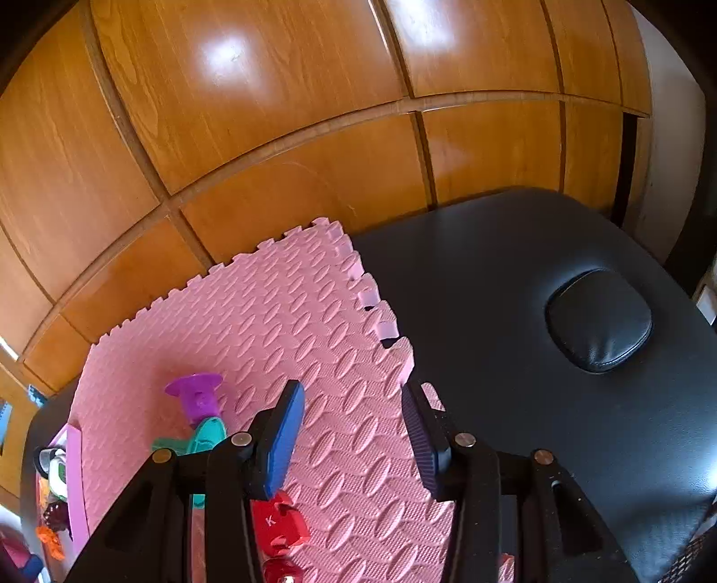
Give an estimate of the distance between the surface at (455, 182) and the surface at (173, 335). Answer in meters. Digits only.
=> 0.499
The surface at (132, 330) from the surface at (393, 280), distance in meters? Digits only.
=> 0.433
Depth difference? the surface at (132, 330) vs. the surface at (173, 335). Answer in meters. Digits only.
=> 0.050
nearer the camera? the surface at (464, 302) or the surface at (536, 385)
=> surface at (536, 385)
